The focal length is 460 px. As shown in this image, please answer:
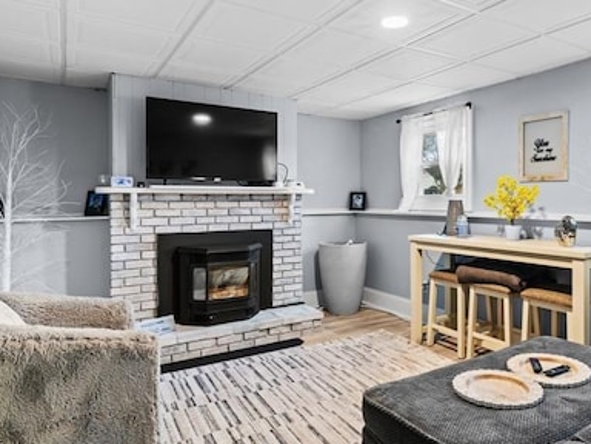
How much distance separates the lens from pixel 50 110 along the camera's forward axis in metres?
4.40

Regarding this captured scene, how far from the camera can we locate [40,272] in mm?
4183

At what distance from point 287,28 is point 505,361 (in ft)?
7.13

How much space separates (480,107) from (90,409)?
11.7 ft

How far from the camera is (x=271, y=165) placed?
14.6ft

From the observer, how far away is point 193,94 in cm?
429

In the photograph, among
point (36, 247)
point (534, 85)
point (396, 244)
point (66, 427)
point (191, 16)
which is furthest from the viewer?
point (396, 244)

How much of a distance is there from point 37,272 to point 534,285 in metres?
3.92

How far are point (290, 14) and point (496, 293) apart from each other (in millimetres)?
2329

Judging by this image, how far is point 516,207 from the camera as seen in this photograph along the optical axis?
335 centimetres

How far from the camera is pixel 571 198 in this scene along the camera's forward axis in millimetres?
3164

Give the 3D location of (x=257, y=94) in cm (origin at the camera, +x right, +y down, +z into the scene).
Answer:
(-33, -121, 454)

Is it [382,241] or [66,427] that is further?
[382,241]

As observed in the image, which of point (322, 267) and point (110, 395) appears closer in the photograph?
point (110, 395)

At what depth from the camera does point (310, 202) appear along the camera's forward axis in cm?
545

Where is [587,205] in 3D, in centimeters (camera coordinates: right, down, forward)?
(211, -12, 307)

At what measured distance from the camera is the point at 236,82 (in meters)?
4.12

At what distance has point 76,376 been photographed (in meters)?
2.02

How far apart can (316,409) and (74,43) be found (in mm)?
2762

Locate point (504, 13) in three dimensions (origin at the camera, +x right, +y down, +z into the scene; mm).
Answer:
(1125, -1127, 2344)

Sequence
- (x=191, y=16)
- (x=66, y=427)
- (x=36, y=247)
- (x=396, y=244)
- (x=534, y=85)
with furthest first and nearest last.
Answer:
(x=396, y=244) → (x=36, y=247) → (x=534, y=85) → (x=191, y=16) → (x=66, y=427)

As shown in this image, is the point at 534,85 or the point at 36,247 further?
the point at 36,247

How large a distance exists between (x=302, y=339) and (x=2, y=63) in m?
3.16
